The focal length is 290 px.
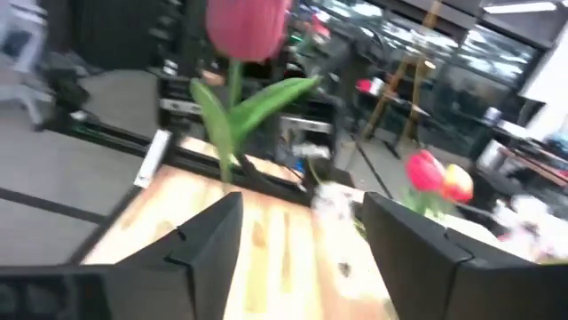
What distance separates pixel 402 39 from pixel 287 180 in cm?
462.1

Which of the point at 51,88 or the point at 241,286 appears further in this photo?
the point at 51,88

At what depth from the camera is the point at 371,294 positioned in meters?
0.54

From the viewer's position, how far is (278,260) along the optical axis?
0.54 meters

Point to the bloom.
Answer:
[248, 27]

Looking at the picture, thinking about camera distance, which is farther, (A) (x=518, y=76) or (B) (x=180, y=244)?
(A) (x=518, y=76)

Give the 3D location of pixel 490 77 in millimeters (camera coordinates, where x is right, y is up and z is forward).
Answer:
(3328, 1267, 4559)

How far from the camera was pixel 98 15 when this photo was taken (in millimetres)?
3037

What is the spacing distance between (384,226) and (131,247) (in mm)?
469

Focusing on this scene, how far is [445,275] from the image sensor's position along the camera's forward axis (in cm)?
6.1

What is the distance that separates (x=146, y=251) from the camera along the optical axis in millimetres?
65

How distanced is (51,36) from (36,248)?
1.13 meters

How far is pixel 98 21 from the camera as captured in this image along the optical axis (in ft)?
10.06

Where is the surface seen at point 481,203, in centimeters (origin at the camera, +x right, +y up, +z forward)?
(216.8, -49.9, 310.6)

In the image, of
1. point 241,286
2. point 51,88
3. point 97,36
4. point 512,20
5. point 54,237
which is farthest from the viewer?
point 512,20

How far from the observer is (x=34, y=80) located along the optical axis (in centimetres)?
224.7

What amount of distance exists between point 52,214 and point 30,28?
1.36 m

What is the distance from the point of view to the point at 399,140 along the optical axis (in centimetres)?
459.4
